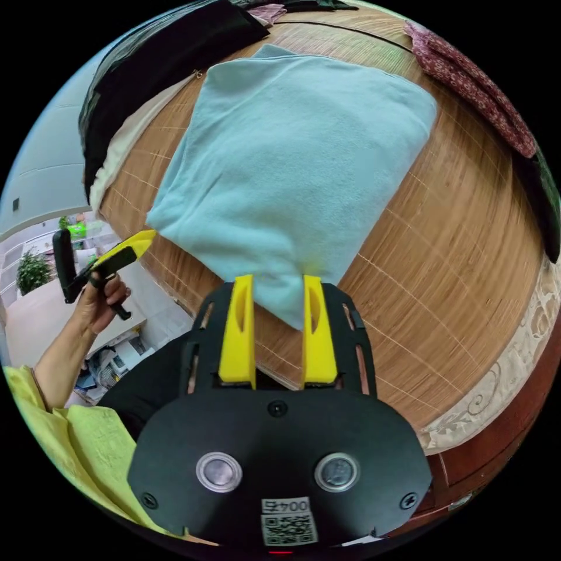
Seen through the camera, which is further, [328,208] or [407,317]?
[407,317]

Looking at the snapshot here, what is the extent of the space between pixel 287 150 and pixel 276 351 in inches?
12.32

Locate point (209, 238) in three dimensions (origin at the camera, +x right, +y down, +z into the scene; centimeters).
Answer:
(-9.6, -6.4, 20.2)

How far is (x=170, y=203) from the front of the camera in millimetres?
213

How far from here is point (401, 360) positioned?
225 mm

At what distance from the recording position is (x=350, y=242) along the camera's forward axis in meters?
0.16

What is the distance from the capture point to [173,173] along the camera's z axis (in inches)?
8.15

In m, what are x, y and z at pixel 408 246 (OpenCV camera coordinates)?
(0.180, -0.054, 0.181)

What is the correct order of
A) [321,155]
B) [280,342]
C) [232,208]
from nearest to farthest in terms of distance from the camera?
1. [321,155]
2. [232,208]
3. [280,342]

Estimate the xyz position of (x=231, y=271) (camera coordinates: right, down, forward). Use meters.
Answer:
(-0.067, -0.019, 0.216)

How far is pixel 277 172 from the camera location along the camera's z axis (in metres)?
0.15

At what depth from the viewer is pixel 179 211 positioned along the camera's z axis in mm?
214

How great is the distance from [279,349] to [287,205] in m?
0.24

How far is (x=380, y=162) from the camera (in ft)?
0.38

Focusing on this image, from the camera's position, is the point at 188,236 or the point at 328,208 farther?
the point at 188,236

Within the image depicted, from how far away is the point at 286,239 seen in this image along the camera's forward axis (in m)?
0.18

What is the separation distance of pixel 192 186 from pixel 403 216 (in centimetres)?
31.1

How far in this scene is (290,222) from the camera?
0.550ft

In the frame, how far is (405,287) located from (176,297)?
456 millimetres

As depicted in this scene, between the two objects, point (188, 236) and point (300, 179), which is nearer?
point (300, 179)

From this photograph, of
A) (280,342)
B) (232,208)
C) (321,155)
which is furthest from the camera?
(280,342)

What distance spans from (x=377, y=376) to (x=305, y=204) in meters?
0.32

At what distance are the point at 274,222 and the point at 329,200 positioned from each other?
0.211ft
